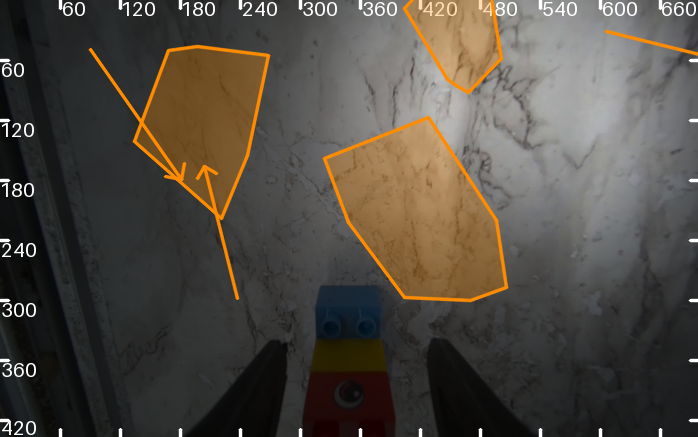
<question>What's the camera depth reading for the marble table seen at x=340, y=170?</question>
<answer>Depth: 122 mm.</answer>
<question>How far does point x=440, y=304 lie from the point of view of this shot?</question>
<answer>Around 137 mm.</answer>
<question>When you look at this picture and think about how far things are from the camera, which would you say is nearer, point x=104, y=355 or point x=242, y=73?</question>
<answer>Should be point x=242, y=73.</answer>
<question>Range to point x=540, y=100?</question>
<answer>I'd estimate 117 mm.</answer>
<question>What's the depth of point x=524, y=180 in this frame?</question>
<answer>I'd estimate 124 mm.</answer>
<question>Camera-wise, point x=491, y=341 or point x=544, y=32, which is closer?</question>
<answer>It's point x=544, y=32.</answer>
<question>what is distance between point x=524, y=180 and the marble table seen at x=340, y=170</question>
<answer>Roughly 93 mm in a straight line.</answer>
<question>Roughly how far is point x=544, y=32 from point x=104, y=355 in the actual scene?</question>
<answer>Roughly 304 mm.</answer>
